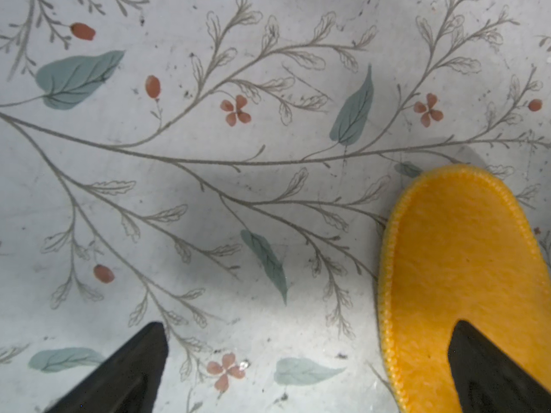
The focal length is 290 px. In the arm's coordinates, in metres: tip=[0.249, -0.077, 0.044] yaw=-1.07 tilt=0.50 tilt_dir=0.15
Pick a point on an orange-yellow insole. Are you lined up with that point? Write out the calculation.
Orange-yellow insole: at (462, 263)
Going straight down, the gripper lands at: (293, 294)
Error right in the picture ≈ 0.077 m
Error up in the picture ≈ 0.010 m
Picture right, in the arm's axes = (cos(yaw), sin(yaw)) = (cos(-1.07), sin(-1.07)) = (0.480, -0.877)
Picture up, in the arm's axes = (-sin(yaw), cos(yaw)) = (0.877, 0.480)
Move = error right * picture right + error up * picture up = 0.077 * (0.480, -0.877) + 0.010 * (0.877, 0.480) = (0.046, -0.063) m
Goal = tip + move = (0.249, -0.077) + (0.046, -0.063) = (0.295, -0.140) m
Distance to move = sqrt(0.046^2 + (-0.063)^2) = 0.078 m
Lined up (within 0.02 m)? 0.078 >= 0.02, so no
